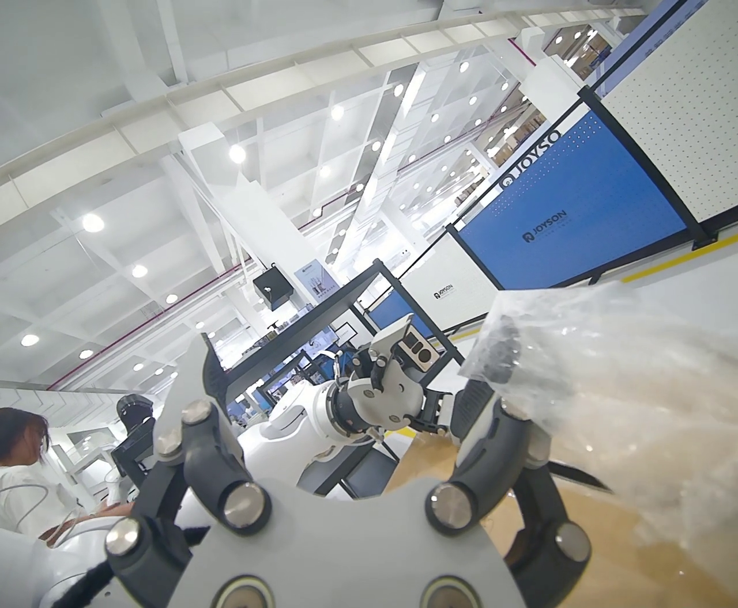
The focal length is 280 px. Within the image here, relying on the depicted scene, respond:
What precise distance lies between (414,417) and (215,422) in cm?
24.1

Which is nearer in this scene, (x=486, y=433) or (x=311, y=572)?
(x=311, y=572)

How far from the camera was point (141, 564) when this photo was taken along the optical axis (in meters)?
0.051

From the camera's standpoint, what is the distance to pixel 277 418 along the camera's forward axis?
1.164 feet

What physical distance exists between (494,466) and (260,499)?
0.051 m

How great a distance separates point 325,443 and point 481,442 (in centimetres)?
31.1

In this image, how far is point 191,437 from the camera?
7.0cm

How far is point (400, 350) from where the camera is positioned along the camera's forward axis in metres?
0.266

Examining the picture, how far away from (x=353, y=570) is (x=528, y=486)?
0.053 meters

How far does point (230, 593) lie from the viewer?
44 mm

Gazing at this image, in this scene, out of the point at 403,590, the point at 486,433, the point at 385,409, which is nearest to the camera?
the point at 403,590

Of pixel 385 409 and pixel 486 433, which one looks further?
pixel 385 409

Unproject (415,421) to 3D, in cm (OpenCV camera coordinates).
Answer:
(5.4, 12.4, 28.0)

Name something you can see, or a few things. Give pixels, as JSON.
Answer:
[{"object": "crinkled clear plastic bag", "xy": [612, 392]}]

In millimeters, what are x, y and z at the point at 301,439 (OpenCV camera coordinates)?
(-72, 168, 334)

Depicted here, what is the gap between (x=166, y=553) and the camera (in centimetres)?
5.5

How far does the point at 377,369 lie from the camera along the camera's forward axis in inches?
10.12

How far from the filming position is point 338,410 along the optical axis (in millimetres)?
309
